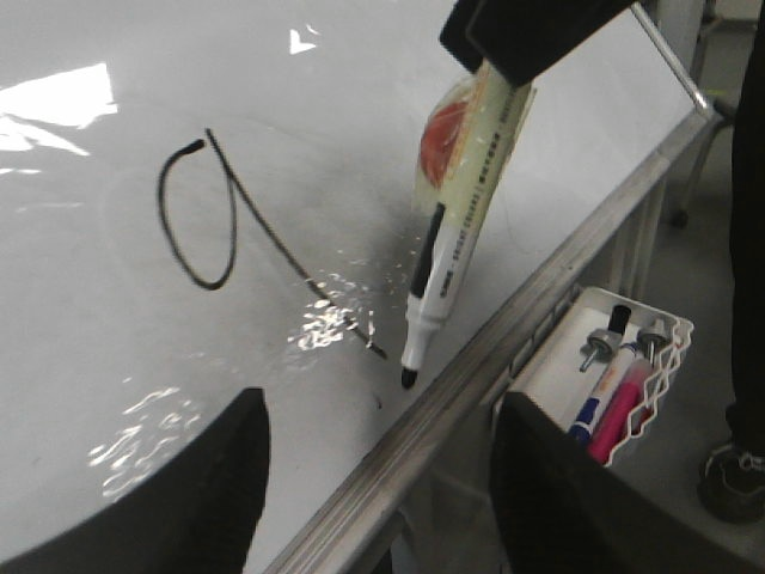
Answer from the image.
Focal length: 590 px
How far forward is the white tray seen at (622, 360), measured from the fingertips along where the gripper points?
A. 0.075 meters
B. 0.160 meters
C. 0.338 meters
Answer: C
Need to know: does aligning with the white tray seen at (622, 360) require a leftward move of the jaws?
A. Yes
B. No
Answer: B
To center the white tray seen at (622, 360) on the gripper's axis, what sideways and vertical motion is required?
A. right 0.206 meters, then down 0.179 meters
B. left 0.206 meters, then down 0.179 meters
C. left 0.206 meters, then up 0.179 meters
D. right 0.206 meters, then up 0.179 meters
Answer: A
